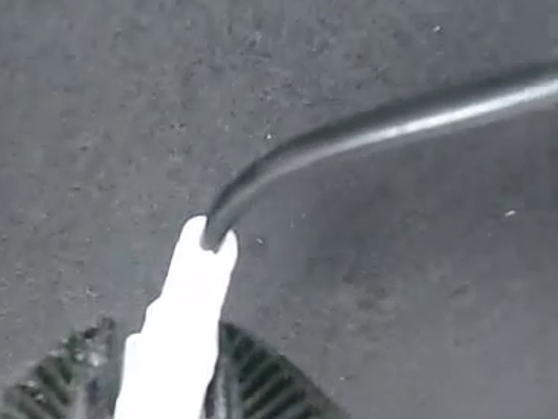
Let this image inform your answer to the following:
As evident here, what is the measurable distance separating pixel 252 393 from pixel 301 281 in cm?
8.2

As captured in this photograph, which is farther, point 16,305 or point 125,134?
point 16,305

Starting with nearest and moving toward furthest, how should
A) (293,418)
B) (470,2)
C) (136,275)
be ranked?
(293,418), (470,2), (136,275)

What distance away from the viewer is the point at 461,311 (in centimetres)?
19.4

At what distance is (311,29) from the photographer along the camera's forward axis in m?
0.154

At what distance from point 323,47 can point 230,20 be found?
21 millimetres

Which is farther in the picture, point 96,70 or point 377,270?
point 377,270

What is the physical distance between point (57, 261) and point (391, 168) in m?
0.089

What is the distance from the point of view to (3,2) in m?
0.147

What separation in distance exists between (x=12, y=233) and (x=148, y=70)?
5.8 centimetres

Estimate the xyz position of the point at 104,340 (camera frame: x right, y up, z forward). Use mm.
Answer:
(-30, -23, 116)

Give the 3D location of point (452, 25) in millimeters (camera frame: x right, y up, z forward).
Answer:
(36, 39, 156)

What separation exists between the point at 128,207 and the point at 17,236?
31 millimetres

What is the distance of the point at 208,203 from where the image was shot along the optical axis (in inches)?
6.84

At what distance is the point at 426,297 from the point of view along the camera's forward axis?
0.628 feet

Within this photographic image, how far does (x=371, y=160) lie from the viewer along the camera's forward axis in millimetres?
171

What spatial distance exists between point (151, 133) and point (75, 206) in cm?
2.9

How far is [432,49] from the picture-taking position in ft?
0.519

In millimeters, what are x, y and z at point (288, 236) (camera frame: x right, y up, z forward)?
(3, -7, 180)

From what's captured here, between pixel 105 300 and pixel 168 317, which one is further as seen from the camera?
pixel 105 300

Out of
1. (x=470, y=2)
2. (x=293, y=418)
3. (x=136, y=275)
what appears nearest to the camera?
(x=293, y=418)

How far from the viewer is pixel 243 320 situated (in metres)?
0.192

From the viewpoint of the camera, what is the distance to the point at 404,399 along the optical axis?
20.9 centimetres
